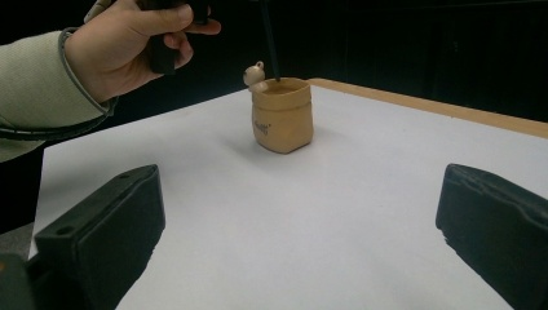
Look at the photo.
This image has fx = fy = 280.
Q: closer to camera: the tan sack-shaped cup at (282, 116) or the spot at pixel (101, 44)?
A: The spot at pixel (101, 44)
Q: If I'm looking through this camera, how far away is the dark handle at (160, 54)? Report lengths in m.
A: ~0.30 metres
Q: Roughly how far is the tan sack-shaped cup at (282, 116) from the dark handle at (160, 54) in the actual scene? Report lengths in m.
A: ~0.15 metres
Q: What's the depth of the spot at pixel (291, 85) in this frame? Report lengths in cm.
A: ~38 centimetres
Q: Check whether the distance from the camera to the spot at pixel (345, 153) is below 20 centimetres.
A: No
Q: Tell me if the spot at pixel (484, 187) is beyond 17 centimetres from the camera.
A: No
